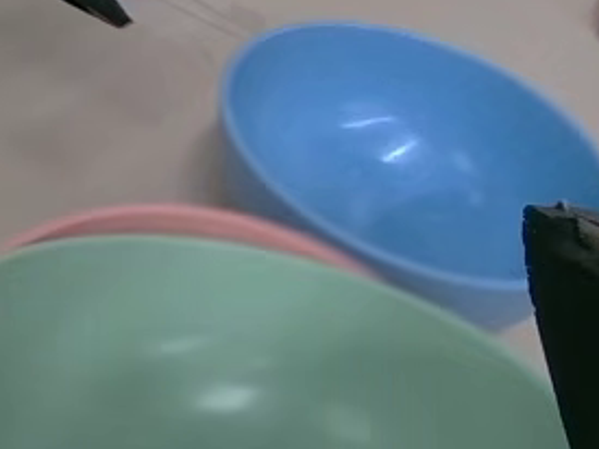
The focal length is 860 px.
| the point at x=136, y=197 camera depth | 0.301 metres |
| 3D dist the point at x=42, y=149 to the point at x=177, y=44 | 0.105 metres |
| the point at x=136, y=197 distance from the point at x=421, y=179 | 0.114 metres |
